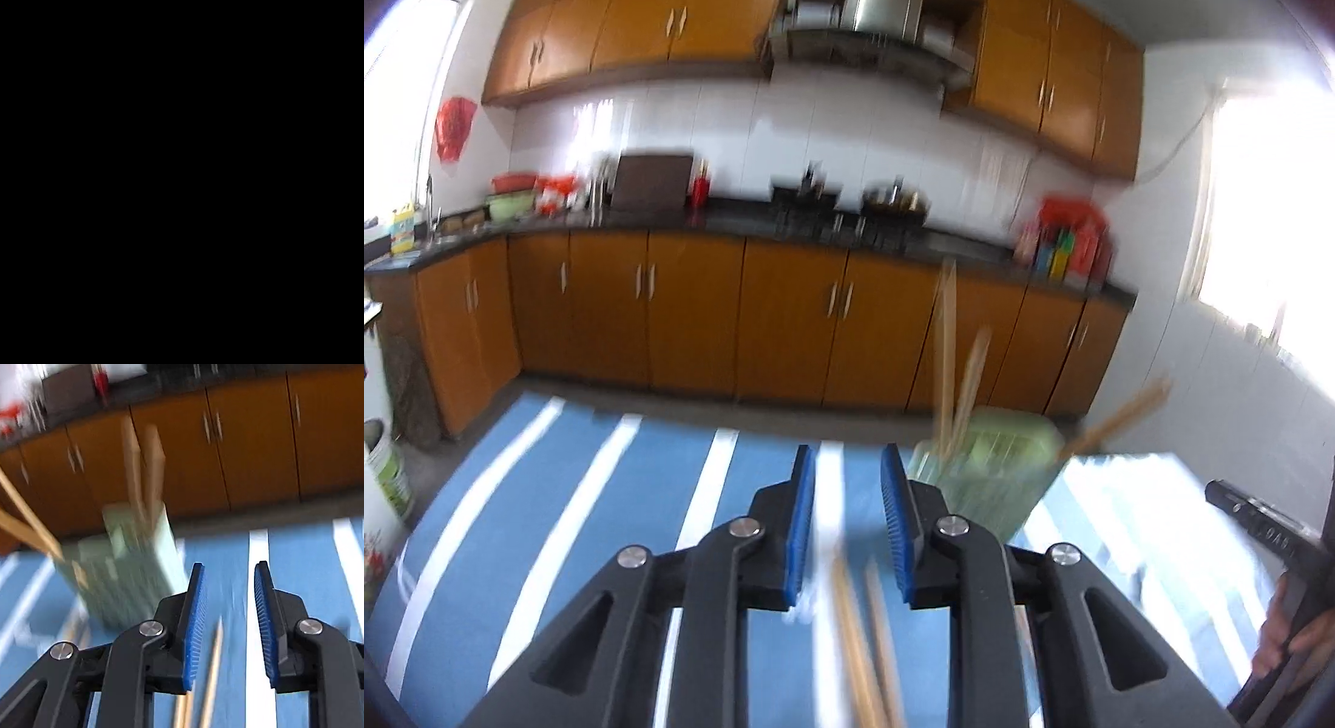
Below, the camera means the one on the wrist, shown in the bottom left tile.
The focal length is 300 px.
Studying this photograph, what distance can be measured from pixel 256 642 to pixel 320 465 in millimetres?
1324

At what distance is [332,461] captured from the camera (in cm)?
133.4

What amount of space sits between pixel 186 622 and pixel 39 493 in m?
1.856

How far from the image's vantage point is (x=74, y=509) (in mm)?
1719

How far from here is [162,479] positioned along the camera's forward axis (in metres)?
1.529

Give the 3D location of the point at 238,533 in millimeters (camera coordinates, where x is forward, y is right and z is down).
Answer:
(1508, 287, -62)

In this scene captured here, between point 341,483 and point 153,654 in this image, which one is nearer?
point 153,654

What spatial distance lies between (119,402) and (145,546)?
50.75 inches

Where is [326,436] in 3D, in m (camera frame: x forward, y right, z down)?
(1.256, 0.702, -0.528)

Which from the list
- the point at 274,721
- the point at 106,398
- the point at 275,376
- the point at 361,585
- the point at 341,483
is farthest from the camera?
the point at 106,398

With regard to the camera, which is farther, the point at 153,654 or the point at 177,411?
the point at 177,411

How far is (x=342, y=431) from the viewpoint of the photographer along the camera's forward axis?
122.7cm

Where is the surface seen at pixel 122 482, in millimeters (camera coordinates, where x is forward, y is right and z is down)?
(1565, -330, -332)

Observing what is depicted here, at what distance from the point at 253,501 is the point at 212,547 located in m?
1.157

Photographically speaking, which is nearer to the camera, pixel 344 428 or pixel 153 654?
pixel 153 654

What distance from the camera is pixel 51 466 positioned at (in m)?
1.557

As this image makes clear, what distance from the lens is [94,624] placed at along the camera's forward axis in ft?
1.325

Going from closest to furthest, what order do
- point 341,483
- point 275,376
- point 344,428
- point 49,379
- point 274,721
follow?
point 274,721, point 275,376, point 344,428, point 341,483, point 49,379

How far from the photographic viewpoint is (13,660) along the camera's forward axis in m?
0.376

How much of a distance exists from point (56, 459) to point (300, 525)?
4.492ft

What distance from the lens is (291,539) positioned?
1.413 ft

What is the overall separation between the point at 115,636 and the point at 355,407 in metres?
1.420

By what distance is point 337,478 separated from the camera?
1390 mm
